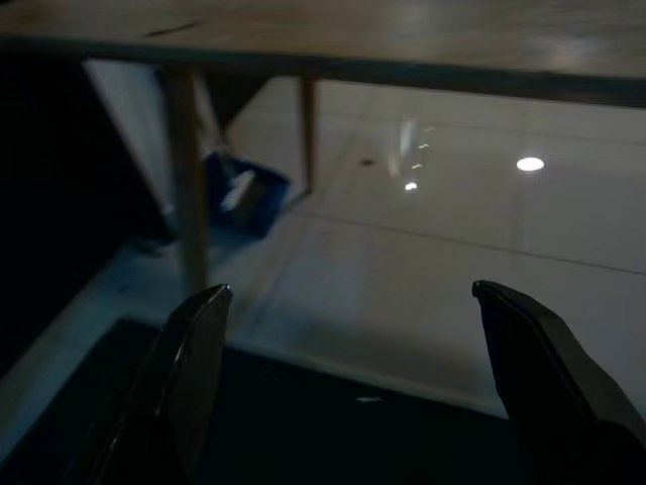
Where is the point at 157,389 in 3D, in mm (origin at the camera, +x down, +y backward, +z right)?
(25, -68, -27)

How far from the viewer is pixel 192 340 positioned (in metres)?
0.081

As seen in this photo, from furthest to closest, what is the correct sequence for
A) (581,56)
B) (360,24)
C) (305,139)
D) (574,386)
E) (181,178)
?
(305,139) > (181,178) > (360,24) > (581,56) > (574,386)

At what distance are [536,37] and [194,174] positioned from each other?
1.517 ft

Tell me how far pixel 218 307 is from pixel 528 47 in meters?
0.250

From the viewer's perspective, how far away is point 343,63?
0.279m

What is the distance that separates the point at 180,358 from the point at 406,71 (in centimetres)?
24.5

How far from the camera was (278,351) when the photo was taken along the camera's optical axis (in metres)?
0.929

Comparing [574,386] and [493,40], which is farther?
[493,40]

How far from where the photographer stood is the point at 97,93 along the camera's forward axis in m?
0.888

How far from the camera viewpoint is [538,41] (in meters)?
0.255

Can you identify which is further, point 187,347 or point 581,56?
point 581,56

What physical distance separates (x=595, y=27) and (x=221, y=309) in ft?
0.943

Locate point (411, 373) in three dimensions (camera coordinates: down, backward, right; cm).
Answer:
(28.1, -87.1, 18.1)

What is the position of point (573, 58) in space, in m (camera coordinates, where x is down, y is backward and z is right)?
(-0.104, -0.239, 0.143)

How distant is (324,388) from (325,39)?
727 mm

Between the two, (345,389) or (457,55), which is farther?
(345,389)

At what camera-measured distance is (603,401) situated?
0.067 meters

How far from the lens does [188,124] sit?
20.92 inches

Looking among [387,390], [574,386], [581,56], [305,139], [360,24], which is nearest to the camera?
[574,386]

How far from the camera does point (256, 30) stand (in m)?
0.318

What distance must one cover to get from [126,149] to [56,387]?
0.559 meters

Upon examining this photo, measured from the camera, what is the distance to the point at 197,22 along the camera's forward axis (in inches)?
13.49
